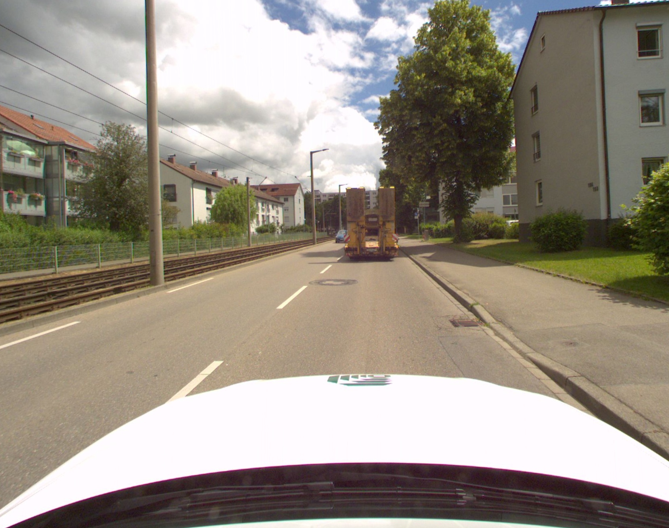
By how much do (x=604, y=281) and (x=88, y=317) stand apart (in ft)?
32.9

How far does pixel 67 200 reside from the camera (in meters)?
28.7

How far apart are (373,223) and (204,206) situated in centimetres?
3287

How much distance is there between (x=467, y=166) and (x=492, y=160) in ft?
5.56

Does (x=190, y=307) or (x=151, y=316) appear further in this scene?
(x=190, y=307)

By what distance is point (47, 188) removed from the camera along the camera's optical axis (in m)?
28.4

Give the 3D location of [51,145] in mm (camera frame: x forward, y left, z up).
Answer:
(28102, 20129, 8419)

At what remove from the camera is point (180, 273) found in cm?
1659

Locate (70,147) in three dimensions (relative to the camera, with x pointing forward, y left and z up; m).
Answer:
(28.88, 19.31, 8.53)

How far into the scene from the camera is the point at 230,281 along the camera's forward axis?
11.9 metres

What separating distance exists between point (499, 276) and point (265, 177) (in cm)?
3323

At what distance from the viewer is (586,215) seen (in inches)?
621

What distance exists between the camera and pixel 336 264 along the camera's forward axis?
16928 millimetres

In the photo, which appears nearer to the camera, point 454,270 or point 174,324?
point 174,324

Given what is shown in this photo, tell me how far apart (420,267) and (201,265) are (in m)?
10.9

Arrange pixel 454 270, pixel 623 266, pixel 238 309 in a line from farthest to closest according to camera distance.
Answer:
pixel 454 270, pixel 623 266, pixel 238 309

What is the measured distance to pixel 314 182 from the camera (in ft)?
130

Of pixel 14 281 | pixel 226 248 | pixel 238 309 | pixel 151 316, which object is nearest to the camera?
pixel 151 316

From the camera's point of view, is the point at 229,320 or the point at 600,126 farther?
the point at 600,126

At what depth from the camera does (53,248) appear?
19268 millimetres

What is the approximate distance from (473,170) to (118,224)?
23937 millimetres

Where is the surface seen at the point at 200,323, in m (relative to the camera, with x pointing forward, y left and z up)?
(6.60, 2.18, -0.95)

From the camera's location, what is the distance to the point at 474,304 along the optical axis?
704cm
